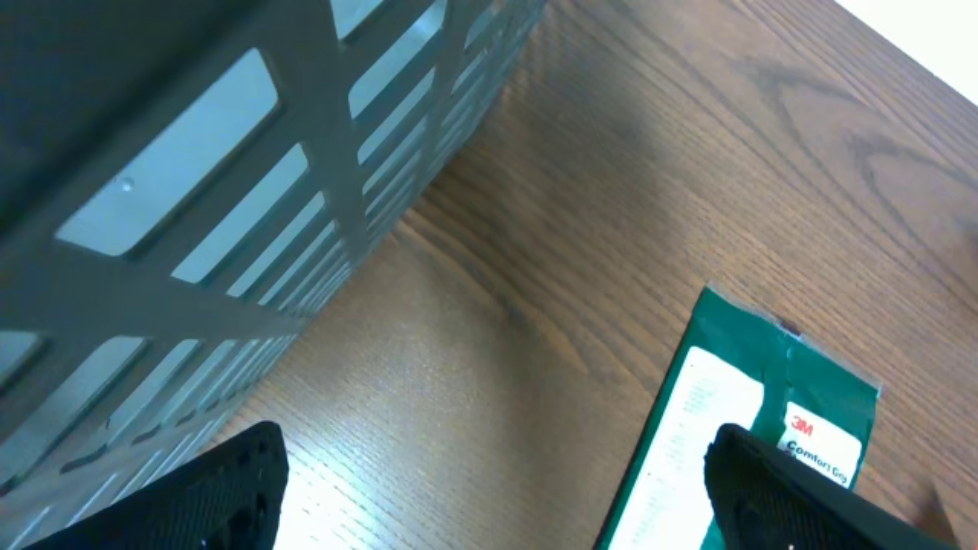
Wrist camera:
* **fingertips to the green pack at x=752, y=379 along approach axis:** 17.5 cm
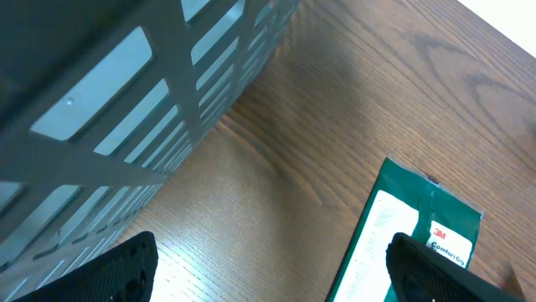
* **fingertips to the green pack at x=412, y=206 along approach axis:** 17.6 cm
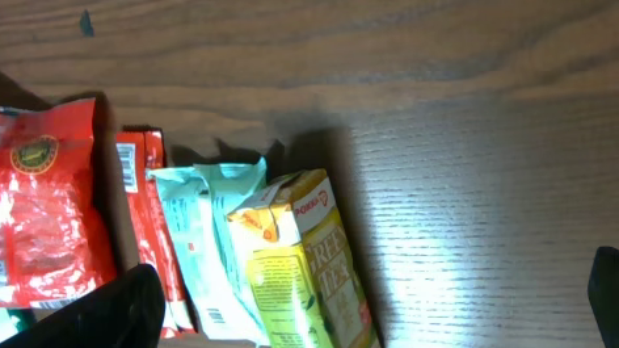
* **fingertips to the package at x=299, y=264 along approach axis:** 9.3 cm
